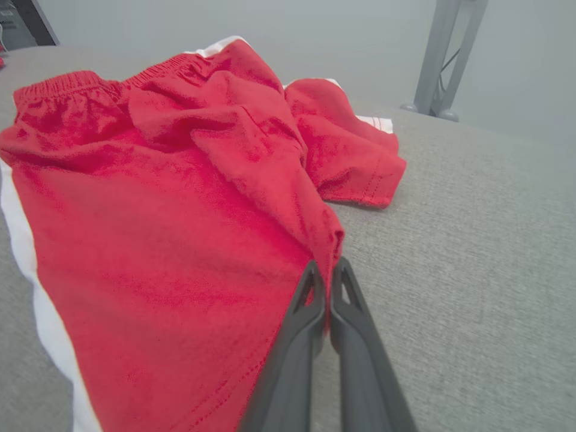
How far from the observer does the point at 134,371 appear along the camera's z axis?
129mm

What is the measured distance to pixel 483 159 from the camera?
232mm

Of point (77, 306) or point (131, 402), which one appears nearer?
point (131, 402)

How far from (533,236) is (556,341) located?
0.070 metres

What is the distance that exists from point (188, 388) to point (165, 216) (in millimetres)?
97

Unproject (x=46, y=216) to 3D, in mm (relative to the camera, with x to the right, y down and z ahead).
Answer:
(-142, 1, 190)

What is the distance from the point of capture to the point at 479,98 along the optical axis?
50.1 centimetres

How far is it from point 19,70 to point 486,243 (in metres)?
0.559

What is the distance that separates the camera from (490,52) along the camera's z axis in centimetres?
45.2

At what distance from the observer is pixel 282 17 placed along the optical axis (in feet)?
1.858

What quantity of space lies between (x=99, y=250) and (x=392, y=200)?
6.91 inches

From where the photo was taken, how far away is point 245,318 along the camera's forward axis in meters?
0.137

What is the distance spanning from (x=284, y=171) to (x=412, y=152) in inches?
5.19

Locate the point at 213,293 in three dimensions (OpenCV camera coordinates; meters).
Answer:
(-0.037, 0.038, 0.149)

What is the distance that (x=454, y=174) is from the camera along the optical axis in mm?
216

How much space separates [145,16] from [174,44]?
7.8 cm

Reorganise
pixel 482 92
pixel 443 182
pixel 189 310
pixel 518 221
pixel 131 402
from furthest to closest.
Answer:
1. pixel 482 92
2. pixel 443 182
3. pixel 518 221
4. pixel 189 310
5. pixel 131 402

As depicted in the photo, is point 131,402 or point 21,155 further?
point 21,155

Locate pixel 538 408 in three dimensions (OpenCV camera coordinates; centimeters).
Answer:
(10.5, 8.1, 10.5)

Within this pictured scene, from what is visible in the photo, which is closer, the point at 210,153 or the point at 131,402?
the point at 131,402

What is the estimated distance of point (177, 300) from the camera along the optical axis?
0.486 ft

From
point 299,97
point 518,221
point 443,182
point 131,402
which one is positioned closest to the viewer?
point 131,402

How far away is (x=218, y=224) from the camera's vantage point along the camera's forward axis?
0.175 m
